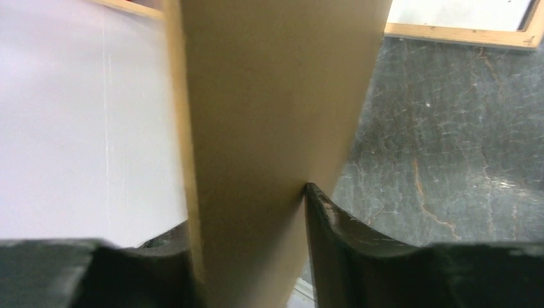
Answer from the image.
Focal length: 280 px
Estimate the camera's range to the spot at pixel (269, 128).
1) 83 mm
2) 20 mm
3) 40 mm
1)
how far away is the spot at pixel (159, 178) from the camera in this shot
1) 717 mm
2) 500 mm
1)
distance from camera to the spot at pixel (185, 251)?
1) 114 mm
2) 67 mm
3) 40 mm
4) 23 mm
2)
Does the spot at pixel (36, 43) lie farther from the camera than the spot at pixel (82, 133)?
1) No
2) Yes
1)
